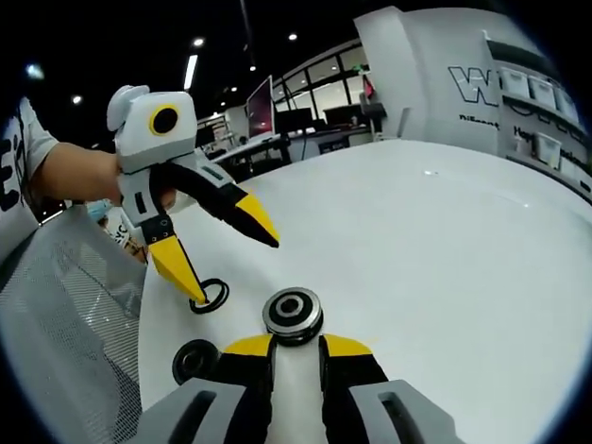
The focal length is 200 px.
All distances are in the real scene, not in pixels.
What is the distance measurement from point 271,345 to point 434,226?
224 mm

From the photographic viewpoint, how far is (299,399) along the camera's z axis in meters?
0.083

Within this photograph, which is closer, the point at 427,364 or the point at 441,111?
the point at 427,364

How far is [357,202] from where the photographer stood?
0.300m

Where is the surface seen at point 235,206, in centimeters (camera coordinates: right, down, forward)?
(-4.9, -1.3, 15.8)

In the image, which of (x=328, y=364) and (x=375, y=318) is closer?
(x=328, y=364)

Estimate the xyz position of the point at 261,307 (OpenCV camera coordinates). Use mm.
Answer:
(-30, 73, 157)

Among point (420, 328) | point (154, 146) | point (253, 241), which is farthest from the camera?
point (253, 241)

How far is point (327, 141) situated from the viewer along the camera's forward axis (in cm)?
195.4

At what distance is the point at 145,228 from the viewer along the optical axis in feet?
0.362

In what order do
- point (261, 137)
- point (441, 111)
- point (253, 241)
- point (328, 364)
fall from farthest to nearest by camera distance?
point (441, 111) > point (261, 137) > point (253, 241) > point (328, 364)

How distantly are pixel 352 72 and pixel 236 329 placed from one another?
3762mm

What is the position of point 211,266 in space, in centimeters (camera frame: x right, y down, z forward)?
(-10.6, 5.5, 22.8)

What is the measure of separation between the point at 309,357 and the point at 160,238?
0.418 ft

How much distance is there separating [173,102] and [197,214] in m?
0.357

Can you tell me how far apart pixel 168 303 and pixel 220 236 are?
0.461 ft

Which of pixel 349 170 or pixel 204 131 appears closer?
pixel 349 170

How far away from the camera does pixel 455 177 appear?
1.094ft

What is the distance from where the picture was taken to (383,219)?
0.241 m

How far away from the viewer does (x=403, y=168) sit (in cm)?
42.8

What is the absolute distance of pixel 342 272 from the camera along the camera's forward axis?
175mm

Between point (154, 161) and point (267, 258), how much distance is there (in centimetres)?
15.8

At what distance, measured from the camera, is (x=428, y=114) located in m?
1.499
